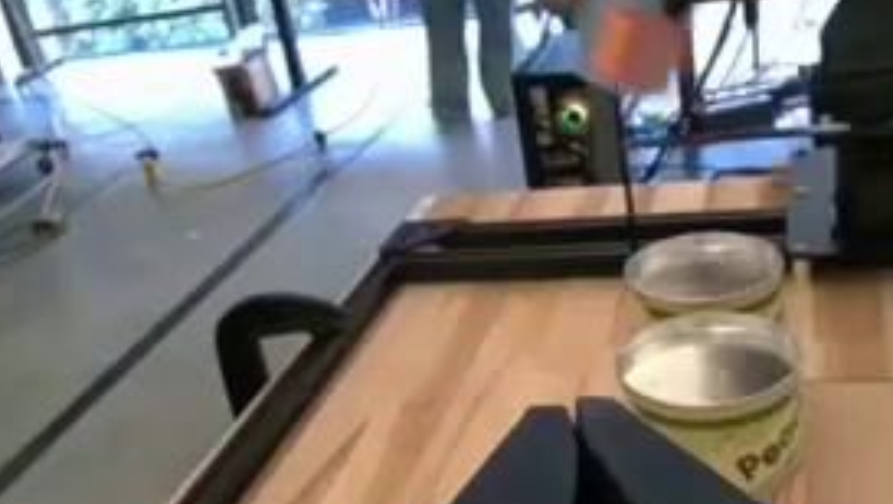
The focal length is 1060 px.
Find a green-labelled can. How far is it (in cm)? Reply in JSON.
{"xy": [708, 270], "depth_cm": 45.7}
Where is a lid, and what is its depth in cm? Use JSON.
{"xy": [708, 364], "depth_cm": 38.9}
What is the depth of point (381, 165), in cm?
361.7
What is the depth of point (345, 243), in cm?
307.1
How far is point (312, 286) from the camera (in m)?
2.819
